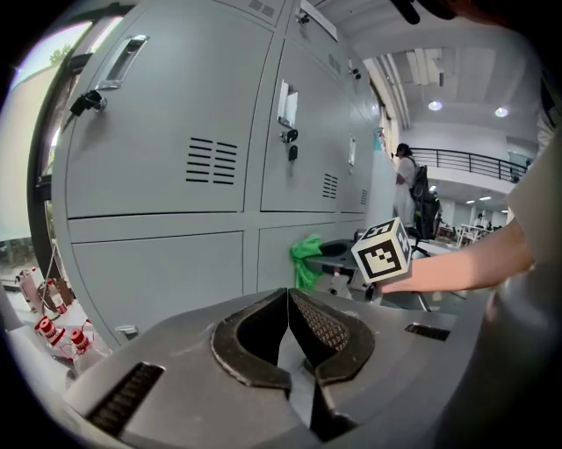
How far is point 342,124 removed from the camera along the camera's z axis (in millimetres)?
333

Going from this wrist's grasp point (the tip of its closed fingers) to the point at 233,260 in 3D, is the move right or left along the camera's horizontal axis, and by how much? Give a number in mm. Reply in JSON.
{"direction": "left", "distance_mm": 93}

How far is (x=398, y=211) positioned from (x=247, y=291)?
1.885m

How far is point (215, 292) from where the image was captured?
195mm

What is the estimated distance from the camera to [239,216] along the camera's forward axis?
0.201 meters

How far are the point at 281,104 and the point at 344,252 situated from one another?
1.026ft

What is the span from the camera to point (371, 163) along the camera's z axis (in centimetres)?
54.2

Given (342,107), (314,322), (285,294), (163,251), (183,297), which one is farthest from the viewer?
(342,107)

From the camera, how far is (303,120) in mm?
239

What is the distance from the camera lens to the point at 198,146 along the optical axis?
0.141 metres

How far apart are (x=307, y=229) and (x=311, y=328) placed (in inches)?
9.91

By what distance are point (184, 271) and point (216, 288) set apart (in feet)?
0.203

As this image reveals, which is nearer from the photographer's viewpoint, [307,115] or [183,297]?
[183,297]

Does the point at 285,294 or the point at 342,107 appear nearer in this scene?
the point at 285,294

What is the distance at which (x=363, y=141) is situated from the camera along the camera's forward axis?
0.447 m

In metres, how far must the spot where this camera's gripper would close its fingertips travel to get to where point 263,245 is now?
0.141

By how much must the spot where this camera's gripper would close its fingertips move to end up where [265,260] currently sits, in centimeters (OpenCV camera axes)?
(-4.4, 1.9, 14.3)

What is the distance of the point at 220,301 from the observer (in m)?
0.204

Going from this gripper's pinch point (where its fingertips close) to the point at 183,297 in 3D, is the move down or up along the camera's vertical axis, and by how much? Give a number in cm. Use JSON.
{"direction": "down", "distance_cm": 6.0}

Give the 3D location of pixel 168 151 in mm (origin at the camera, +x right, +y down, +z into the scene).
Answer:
(-141, -89, 119)

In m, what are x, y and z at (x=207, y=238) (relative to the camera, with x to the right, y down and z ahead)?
(-0.110, 0.020, 0.175)

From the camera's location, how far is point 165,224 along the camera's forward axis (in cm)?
13.5

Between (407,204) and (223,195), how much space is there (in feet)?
6.281

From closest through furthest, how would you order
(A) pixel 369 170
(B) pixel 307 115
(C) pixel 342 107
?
(B) pixel 307 115 → (C) pixel 342 107 → (A) pixel 369 170

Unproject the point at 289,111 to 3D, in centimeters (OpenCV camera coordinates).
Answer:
(1.0, -21.9, 21.3)

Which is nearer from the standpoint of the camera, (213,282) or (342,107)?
(213,282)

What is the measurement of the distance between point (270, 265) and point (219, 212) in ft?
0.481
